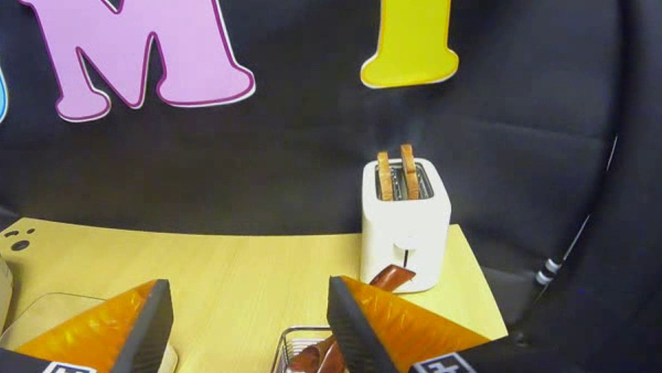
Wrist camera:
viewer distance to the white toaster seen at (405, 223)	47 cm
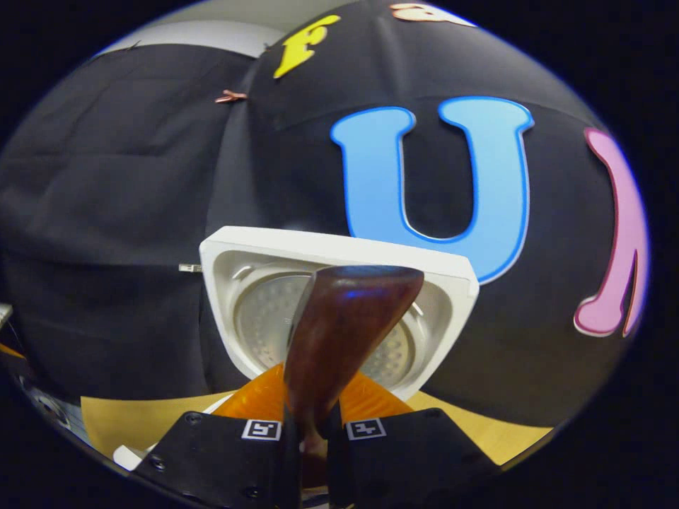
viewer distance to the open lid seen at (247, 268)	17 cm
